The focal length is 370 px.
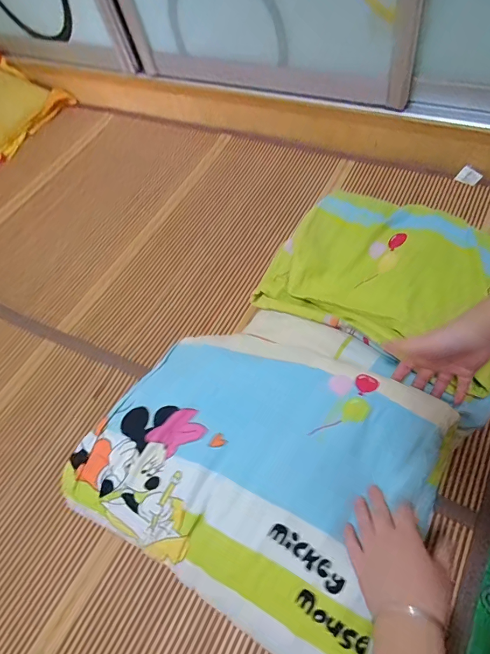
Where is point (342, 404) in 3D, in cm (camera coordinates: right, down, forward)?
(13.0, 10.3, 46.4)

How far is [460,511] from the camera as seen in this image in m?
0.477

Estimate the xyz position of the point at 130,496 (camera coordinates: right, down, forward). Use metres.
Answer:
(-0.137, 0.212, 0.464)

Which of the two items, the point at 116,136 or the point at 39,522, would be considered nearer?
the point at 39,522

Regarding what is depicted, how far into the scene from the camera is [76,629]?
65.2cm

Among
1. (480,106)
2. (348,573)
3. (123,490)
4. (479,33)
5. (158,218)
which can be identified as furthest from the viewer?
(158,218)

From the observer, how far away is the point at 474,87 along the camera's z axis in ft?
2.293

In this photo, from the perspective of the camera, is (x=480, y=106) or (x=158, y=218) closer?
(x=480, y=106)

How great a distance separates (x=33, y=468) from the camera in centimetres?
78.9

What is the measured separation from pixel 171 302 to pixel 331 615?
0.798 meters

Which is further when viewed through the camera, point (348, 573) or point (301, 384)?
point (301, 384)

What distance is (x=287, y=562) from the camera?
374 mm

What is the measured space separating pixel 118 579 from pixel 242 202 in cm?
91.3

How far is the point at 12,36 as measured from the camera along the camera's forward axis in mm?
1250

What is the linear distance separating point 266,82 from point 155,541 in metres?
0.955

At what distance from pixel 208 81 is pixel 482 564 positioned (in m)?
1.149

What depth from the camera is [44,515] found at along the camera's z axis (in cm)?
75.6

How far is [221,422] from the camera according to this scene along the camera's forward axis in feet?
1.584

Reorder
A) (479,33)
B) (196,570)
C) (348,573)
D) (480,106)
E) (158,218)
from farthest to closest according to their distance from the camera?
(158,218), (480,106), (479,33), (196,570), (348,573)

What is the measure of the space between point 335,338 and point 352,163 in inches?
19.90

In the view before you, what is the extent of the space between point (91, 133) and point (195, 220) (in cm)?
36.7

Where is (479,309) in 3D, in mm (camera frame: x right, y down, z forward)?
(266, -18, 392)

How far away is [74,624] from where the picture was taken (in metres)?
0.655
